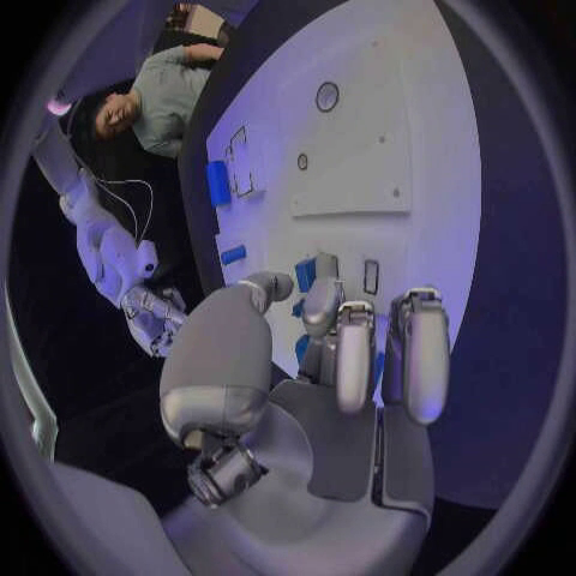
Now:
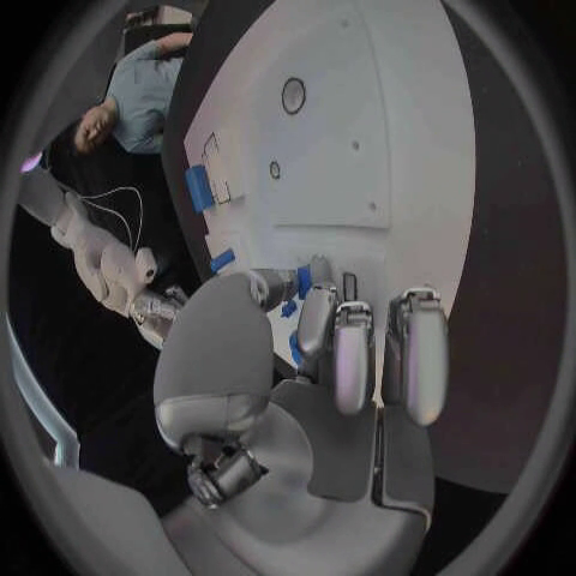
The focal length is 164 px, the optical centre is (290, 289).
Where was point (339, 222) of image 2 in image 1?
[363, 208]
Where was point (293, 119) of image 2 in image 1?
[325, 116]
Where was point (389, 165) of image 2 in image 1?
[410, 157]
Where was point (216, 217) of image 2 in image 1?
[230, 214]
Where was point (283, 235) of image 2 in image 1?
[303, 227]
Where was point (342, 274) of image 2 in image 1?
[363, 261]
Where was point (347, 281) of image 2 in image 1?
[368, 269]
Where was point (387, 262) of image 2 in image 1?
[407, 246]
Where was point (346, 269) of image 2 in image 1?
[368, 256]
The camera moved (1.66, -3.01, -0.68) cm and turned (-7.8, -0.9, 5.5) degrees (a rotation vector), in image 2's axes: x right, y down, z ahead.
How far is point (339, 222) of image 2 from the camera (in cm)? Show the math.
Match in image 1: (363, 208)
Lens distortion: too large to triangulate
Depth: about 10.7 cm
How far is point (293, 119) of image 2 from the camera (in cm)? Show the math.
Match in image 1: (325, 116)
Lens distortion: too large to triangulate
Depth: about 9.2 cm
